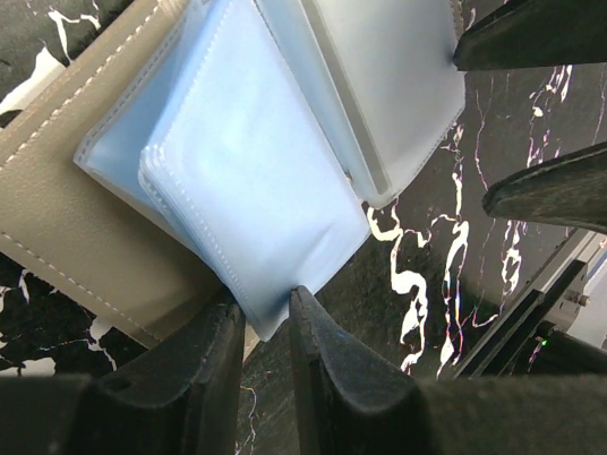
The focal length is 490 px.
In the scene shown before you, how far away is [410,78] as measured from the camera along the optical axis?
0.516 ft

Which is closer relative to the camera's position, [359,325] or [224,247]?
[224,247]

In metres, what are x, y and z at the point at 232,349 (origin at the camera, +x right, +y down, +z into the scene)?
(-0.017, 0.029, 0.115)

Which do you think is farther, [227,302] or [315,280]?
[315,280]

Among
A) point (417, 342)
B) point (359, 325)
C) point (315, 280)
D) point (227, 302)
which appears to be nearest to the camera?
point (227, 302)

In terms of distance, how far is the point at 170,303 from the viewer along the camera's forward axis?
0.13 m

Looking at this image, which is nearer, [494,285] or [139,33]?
[139,33]

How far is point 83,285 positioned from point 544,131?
27.2cm

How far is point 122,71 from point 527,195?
104mm

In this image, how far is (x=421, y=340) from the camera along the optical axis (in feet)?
0.86

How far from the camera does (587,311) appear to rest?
0.52 m

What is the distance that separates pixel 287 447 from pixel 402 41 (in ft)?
0.53

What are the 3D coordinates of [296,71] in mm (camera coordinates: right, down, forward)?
(-2, -41, 130)

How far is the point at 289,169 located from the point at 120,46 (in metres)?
0.05

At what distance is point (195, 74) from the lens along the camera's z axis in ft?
0.33

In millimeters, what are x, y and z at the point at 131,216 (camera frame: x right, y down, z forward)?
(-40, -2, 111)

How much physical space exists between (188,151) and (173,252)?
3.2 cm

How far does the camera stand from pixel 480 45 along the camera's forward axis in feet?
0.54

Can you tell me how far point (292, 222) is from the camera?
0.13 metres

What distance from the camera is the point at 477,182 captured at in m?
0.25

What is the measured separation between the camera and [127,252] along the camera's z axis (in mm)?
113

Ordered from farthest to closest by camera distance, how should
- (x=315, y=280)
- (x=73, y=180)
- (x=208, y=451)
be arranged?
1. (x=315, y=280)
2. (x=73, y=180)
3. (x=208, y=451)

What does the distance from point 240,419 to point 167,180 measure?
0.11 metres
